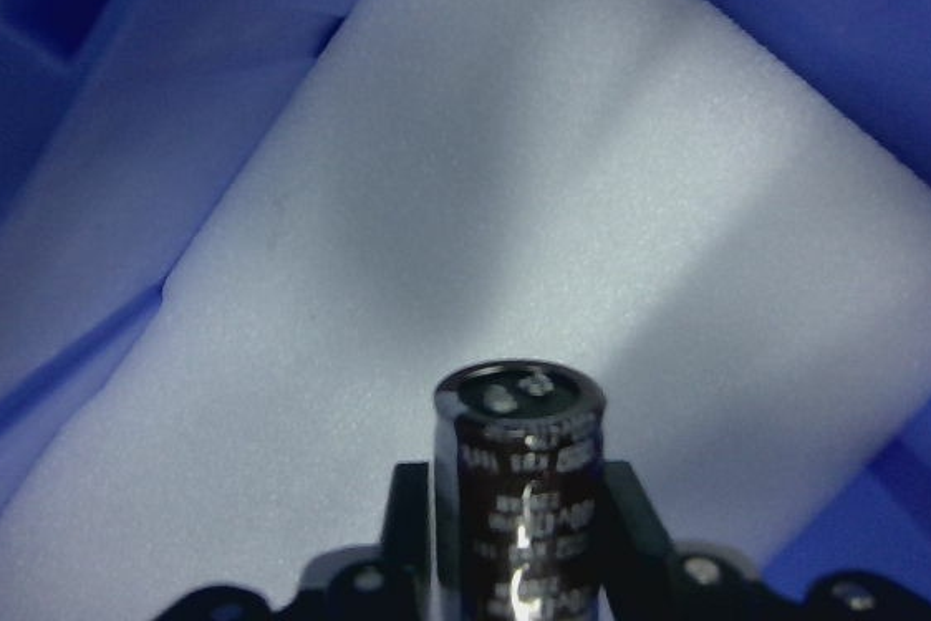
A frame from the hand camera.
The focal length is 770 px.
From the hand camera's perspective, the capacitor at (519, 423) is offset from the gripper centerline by 2.8 cm up.
